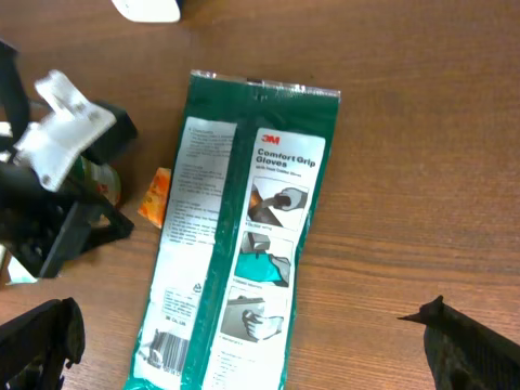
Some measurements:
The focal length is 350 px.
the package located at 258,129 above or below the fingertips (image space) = above
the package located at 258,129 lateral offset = 1.1 cm right
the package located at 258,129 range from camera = 32.1 cm
